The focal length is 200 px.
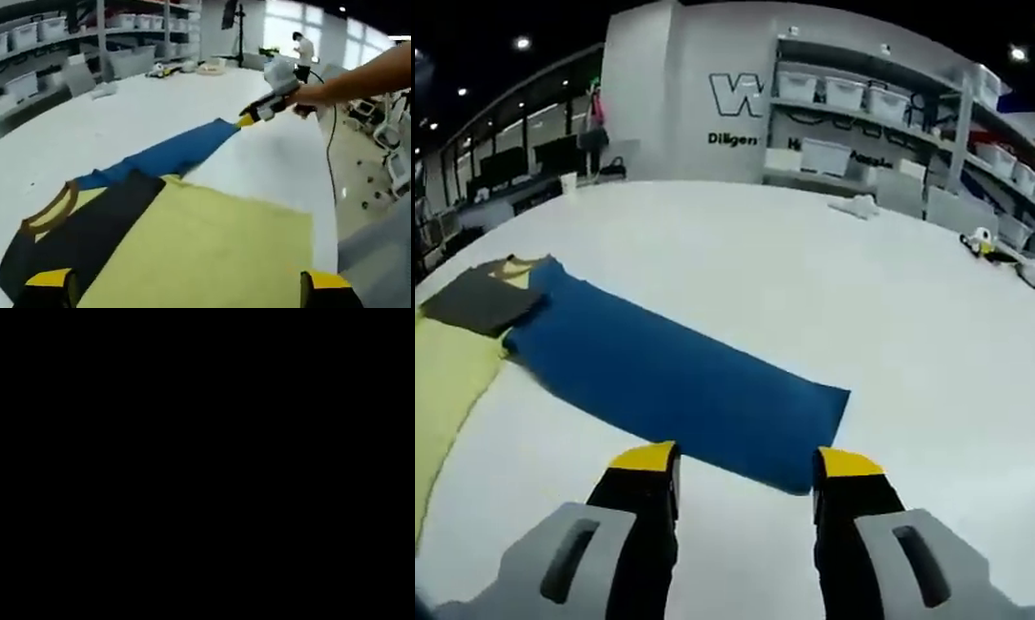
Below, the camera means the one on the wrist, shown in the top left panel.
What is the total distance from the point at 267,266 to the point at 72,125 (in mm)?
698

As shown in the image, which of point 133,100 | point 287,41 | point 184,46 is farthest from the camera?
point 287,41

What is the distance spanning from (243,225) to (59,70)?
2.963 m

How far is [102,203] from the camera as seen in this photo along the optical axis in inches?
11.62

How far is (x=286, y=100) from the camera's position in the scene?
42.8cm

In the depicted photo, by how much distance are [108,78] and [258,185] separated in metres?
2.493

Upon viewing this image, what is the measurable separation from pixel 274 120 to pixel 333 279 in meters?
0.622

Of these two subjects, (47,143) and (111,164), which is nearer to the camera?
(111,164)

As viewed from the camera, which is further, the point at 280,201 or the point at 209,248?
the point at 280,201

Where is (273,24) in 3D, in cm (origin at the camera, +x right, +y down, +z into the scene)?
(186.2, -358.4, 447.7)

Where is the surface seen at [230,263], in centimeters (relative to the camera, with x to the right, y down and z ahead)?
(3.3, 13.5, 22.4)

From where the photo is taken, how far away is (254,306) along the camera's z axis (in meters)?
0.175

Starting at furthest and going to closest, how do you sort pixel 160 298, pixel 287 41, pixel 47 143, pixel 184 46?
pixel 287 41 > pixel 184 46 > pixel 47 143 > pixel 160 298

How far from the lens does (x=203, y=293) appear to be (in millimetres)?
189

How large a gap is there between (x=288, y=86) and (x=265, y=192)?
0.239 m

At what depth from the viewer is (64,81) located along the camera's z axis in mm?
1750

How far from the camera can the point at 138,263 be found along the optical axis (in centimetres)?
21.5

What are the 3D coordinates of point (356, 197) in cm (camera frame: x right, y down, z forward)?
(146.9, 35.1, 151.5)

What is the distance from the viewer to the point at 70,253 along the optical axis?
0.207 m

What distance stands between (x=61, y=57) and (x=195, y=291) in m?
3.051

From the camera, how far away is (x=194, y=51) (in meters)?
4.513

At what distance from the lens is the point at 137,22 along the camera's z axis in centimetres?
249.3

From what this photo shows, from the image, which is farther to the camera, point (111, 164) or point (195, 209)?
point (111, 164)
